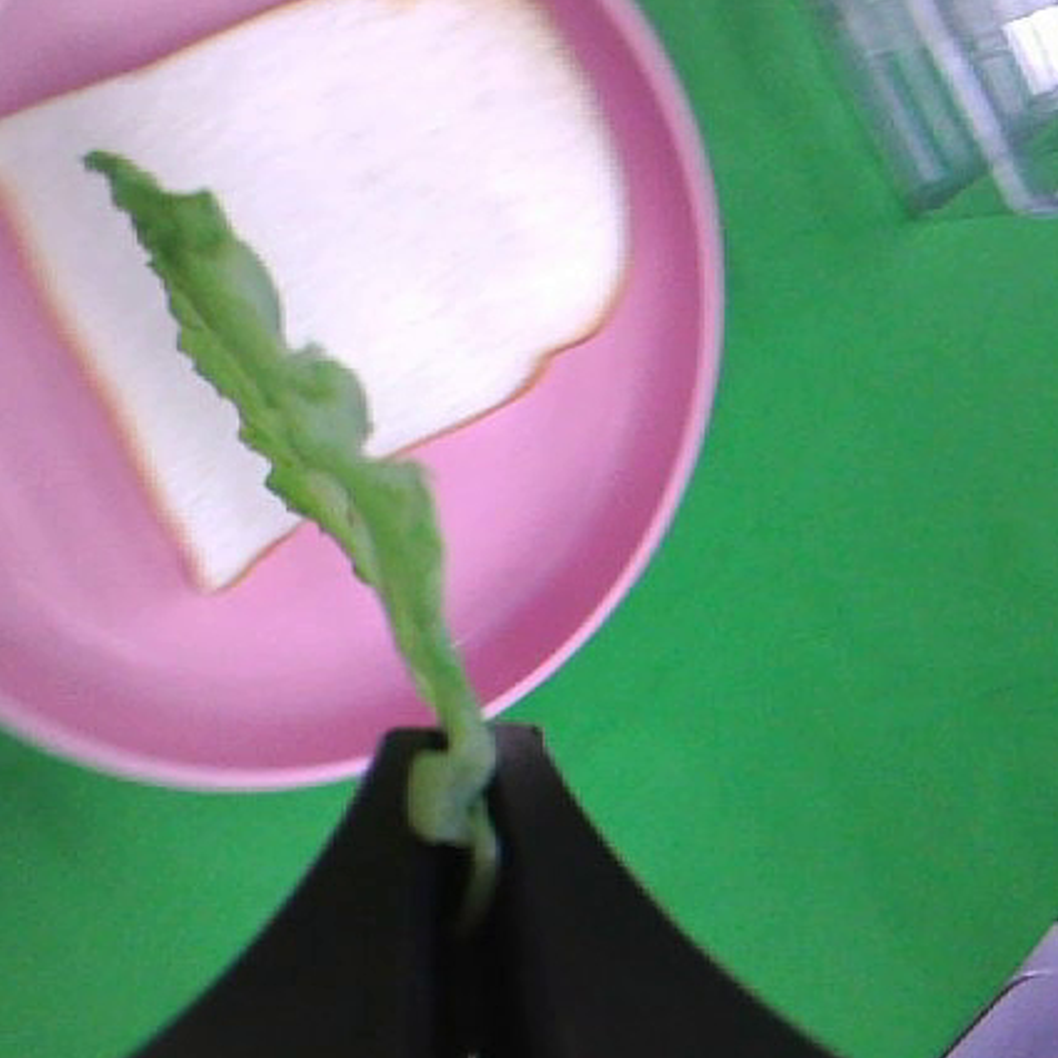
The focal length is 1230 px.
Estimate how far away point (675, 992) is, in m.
0.074
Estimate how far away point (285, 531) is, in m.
0.270
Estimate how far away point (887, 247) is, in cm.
35.8
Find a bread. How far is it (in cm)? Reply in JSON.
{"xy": [384, 200], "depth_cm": 27.6}
